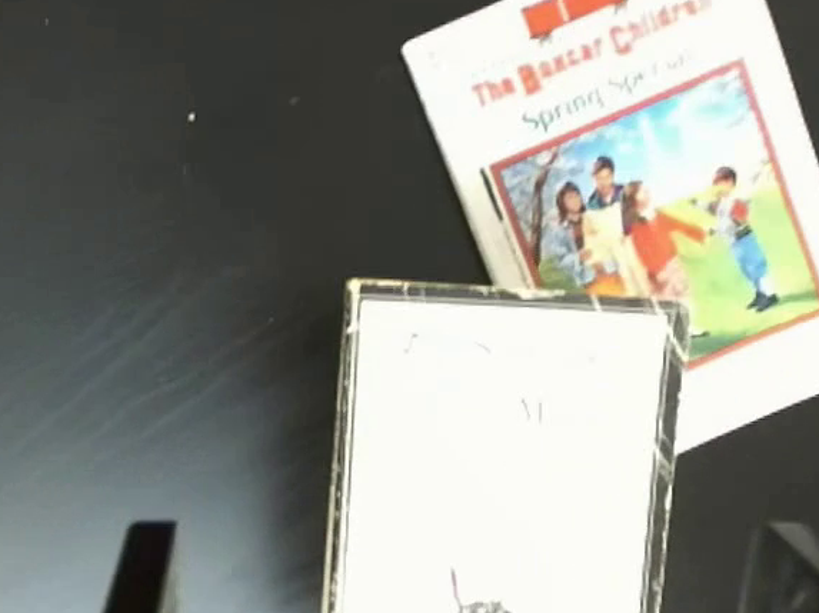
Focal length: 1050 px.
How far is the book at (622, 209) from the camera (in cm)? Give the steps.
True size ~ 13.7 cm
Edges: (484, 264), (809, 137)
Size in pixels = sqrt((809 - 484)**2 + (264 - 137)**2) = 349 px
Depth = focal length * true size / size in pixels = 1050 * 13.7 / 349 = 41.2 cm
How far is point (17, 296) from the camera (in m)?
0.412
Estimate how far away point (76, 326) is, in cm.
41.5
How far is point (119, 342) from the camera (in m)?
0.417
